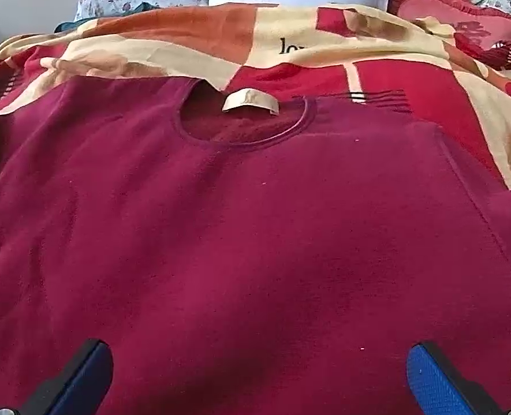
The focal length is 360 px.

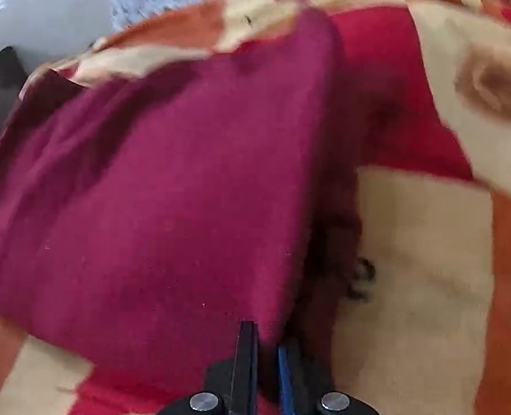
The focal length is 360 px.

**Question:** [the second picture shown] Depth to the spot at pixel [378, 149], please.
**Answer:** 17.0 centimetres

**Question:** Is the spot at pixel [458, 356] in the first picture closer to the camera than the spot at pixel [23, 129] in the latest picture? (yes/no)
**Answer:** yes

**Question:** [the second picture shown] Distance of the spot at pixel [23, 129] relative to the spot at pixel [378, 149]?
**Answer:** 33.6 centimetres

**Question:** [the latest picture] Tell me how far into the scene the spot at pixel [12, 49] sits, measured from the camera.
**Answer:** 143.6 centimetres

